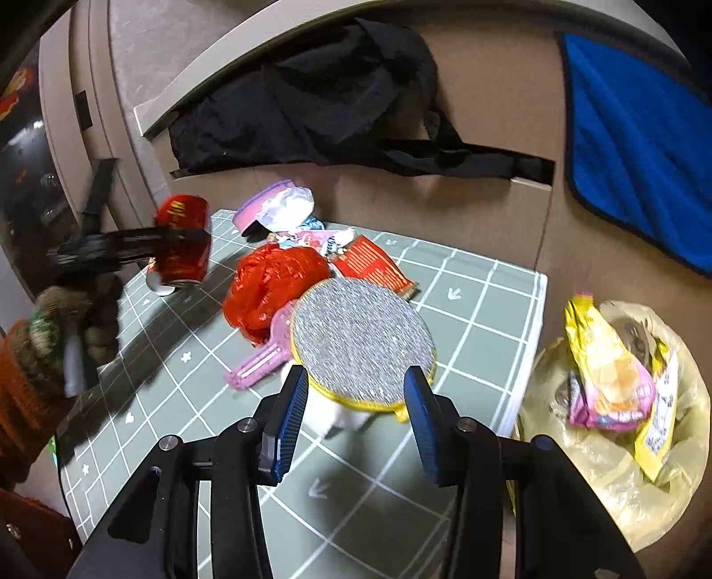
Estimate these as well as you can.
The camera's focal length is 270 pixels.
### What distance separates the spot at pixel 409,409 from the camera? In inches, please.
Maybe 4.2 inches.

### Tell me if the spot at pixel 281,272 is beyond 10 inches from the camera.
nope

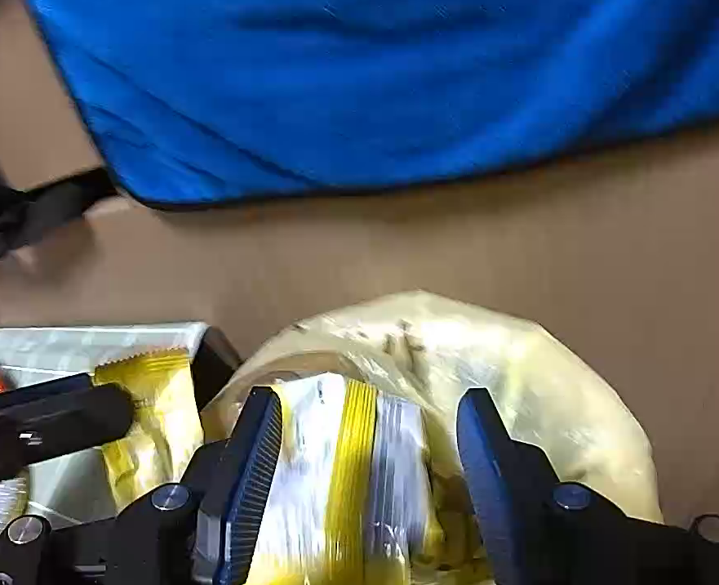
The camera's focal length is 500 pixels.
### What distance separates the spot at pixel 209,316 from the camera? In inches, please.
Maybe 13.0 inches.

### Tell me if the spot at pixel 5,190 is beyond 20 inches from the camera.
nope

